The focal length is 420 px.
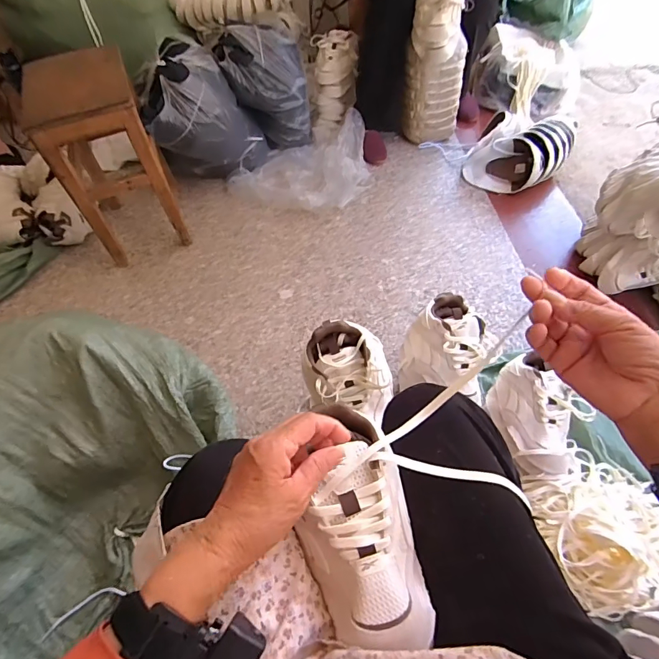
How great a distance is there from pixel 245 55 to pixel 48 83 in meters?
0.57

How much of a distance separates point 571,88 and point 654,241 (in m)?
0.86

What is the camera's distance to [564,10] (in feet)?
5.08

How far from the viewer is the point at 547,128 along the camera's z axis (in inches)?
49.48

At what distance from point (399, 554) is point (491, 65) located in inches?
68.51

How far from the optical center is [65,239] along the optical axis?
1.19 metres

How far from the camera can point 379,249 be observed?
118.3 centimetres

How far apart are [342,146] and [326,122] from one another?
0.25m

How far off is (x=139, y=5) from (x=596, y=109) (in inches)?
70.41

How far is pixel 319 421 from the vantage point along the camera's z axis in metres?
0.35

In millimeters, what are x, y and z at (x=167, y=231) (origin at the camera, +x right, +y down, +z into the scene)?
(-488, -295, 1267)

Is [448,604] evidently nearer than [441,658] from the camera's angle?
No

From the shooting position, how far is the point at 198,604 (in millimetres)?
267

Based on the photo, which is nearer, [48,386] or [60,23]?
[48,386]

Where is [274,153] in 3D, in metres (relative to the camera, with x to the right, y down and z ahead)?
(-0.191, -0.615, 1.475)

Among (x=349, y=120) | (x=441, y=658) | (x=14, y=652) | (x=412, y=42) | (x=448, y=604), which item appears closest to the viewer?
(x=441, y=658)

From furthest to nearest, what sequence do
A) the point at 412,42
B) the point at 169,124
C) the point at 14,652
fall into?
the point at 412,42 → the point at 169,124 → the point at 14,652

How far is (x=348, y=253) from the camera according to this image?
3.870 ft

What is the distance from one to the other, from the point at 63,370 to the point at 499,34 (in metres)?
1.86

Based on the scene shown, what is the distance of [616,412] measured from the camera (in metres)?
0.32

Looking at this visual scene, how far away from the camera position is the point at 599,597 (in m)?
0.69

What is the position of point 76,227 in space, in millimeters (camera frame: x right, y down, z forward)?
(-714, -288, 1192)

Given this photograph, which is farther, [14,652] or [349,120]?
[349,120]
